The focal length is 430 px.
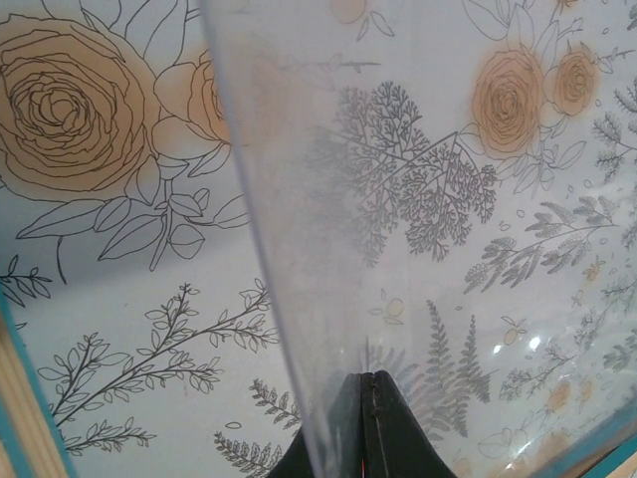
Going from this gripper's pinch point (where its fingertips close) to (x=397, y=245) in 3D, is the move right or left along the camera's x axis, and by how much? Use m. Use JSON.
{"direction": "right", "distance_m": 0.019}

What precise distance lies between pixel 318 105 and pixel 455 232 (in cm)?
7.4

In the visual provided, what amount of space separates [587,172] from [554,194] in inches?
0.95

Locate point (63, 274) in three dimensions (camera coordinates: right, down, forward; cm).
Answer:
(-6.3, 0.9, 11.0)

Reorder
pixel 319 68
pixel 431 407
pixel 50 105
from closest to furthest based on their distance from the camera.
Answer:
pixel 50 105
pixel 319 68
pixel 431 407

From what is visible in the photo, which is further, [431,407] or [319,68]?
[431,407]

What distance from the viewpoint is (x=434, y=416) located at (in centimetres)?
18.3

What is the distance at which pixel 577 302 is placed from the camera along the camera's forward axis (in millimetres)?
213

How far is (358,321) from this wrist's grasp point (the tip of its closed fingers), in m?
0.059

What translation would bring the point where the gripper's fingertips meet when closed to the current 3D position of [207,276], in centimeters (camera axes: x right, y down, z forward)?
(-4.1, -2.4, 3.1)

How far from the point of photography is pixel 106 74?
10.5 cm

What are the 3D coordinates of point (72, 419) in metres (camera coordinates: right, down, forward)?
(-0.065, 0.048, 0.119)

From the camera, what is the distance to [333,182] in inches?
5.38

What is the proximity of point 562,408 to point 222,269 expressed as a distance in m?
0.211

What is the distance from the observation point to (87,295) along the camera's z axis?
114 millimetres

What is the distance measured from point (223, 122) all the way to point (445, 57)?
0.080m

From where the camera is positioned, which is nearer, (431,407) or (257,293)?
(257,293)

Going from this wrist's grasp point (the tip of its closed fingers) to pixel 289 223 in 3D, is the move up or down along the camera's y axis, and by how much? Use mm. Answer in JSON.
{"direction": "up", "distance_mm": 39}

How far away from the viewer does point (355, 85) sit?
5.23 inches

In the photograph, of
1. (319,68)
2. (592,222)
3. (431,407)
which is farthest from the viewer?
(592,222)

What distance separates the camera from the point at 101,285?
0.115 m

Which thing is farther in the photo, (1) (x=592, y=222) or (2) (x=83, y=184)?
(1) (x=592, y=222)

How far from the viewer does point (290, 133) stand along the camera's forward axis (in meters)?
0.127

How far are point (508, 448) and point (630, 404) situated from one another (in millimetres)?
118

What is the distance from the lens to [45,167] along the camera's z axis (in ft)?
0.341

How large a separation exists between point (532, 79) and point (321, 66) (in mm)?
93

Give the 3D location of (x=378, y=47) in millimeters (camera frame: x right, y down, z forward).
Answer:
(19, -60, 133)
